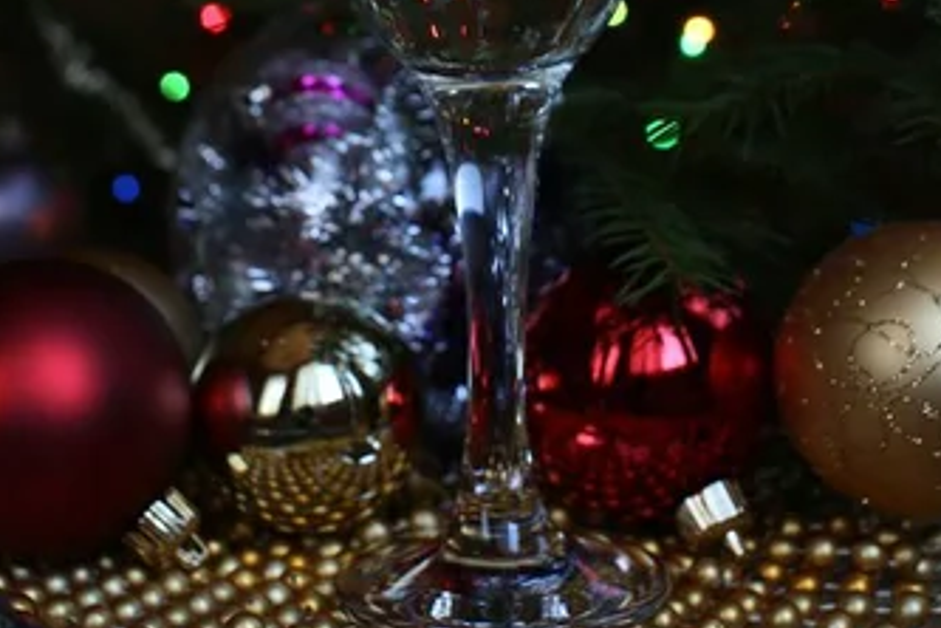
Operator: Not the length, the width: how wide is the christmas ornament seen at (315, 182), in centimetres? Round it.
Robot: Roughly 8 centimetres.
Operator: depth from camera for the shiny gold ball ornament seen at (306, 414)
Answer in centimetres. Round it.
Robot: Roughly 69 centimetres.
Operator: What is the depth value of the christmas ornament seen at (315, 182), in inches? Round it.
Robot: Roughly 30 inches.
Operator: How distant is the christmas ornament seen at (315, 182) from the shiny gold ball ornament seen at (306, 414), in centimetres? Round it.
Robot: Roughly 9 centimetres.
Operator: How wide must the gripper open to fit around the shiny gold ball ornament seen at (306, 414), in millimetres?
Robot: Roughly 47 millimetres.
